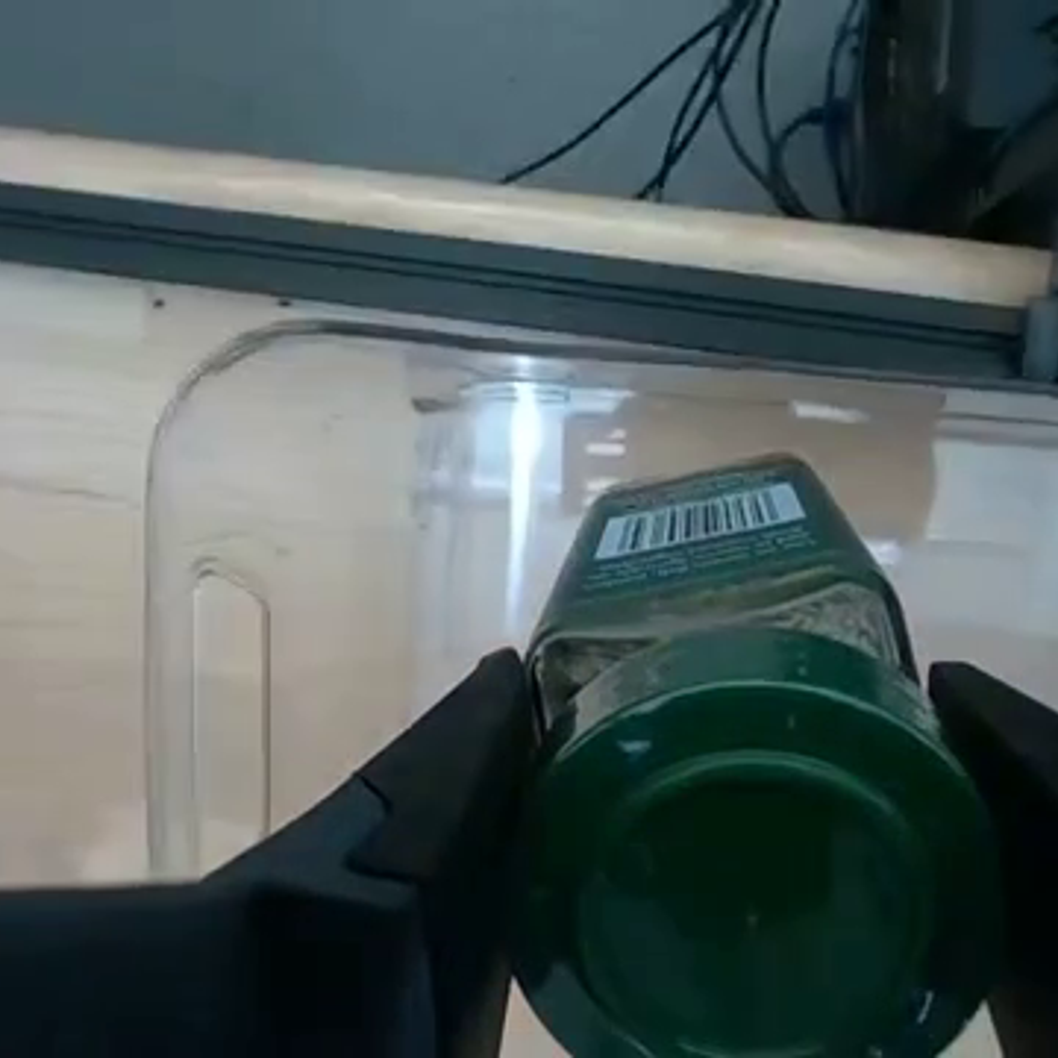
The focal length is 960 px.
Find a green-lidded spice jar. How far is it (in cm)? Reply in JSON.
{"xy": [759, 894], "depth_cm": 7.5}
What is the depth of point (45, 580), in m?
0.279
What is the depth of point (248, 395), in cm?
26.4
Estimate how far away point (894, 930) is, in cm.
7.5
